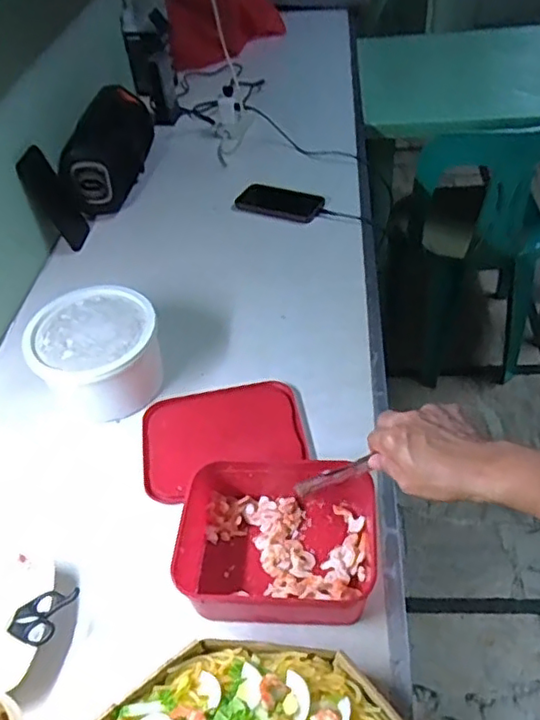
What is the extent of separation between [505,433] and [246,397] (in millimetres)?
1010

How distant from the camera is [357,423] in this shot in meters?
0.754

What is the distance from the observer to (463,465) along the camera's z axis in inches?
18.28

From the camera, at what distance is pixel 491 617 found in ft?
4.142

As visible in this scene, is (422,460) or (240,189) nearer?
(422,460)

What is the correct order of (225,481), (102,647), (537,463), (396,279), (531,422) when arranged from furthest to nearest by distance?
(396,279) > (531,422) > (225,481) > (102,647) > (537,463)

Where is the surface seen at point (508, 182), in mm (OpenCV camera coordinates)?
(515, -381, 1320)

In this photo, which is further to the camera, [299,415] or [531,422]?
[531,422]

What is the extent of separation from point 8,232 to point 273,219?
44.2 centimetres

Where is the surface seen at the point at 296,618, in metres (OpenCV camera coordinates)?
(0.026, 0.252, 0.577)

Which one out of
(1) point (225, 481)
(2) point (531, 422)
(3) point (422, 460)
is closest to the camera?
(3) point (422, 460)

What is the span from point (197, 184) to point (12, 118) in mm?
363

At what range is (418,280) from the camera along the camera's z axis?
1947mm

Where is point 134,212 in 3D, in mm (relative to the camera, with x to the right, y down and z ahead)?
(-258, -280, 1200)

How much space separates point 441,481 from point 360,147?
3.228ft

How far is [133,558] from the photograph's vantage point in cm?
65.5

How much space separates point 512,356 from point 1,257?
1.369 m

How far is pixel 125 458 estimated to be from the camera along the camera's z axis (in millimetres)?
742

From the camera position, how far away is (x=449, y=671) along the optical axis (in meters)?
1.181

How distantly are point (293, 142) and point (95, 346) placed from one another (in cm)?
75.0

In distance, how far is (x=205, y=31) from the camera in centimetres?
168.9

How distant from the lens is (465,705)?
1.138 meters

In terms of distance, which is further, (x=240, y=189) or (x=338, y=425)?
(x=240, y=189)
